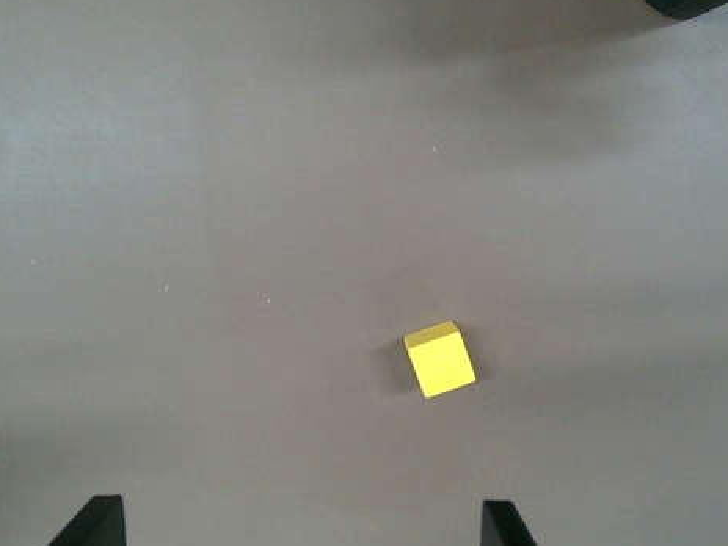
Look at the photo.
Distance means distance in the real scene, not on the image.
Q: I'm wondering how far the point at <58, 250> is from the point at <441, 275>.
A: The segment joining the point at <441, 275> and the point at <58, 250> has a length of 36.5 cm.
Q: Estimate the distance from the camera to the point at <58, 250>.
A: From where the picture was taken, the point at <58, 250> is about 57.0 cm away.
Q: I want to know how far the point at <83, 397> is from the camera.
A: The point at <83, 397> sits 59.1 cm from the camera.
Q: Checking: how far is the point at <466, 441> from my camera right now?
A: The distance from the camera to the point at <466, 441> is 60.2 cm.
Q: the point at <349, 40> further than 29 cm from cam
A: yes
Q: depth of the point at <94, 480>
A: The distance between the lens and the point at <94, 480> is 60.4 cm.
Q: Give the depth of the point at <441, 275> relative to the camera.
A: Along the camera's viewing axis, the point at <441, 275> is 57.9 cm out.
